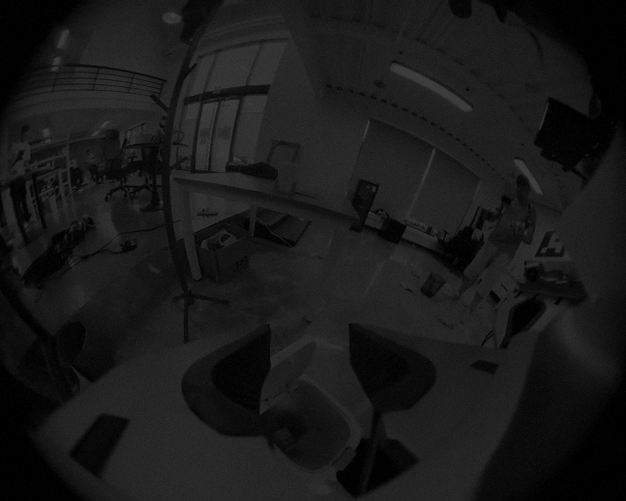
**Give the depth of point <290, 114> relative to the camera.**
8.7 feet.

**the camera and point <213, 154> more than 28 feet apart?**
No.

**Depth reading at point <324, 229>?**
8.8 feet.

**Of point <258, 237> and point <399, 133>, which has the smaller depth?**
Point <258, 237>.

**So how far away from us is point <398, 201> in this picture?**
10.6 feet.

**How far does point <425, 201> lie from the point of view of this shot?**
10.0 feet.

